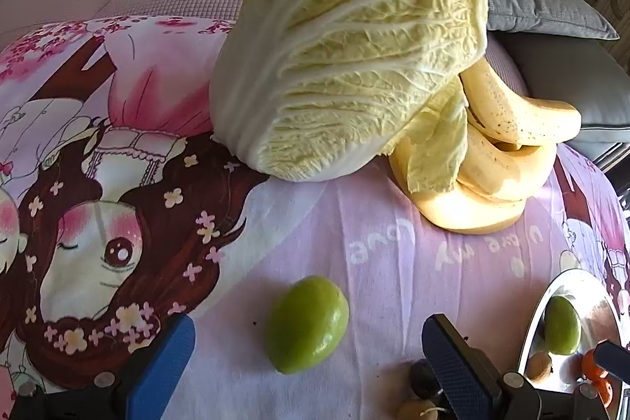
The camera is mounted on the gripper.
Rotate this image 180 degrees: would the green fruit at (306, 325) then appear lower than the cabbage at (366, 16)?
no
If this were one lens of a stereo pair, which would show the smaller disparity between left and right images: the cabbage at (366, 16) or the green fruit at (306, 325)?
the green fruit
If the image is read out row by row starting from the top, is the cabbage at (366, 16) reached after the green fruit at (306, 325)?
no
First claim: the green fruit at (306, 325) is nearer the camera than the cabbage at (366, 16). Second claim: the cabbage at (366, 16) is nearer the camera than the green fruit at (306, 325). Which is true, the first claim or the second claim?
the second claim
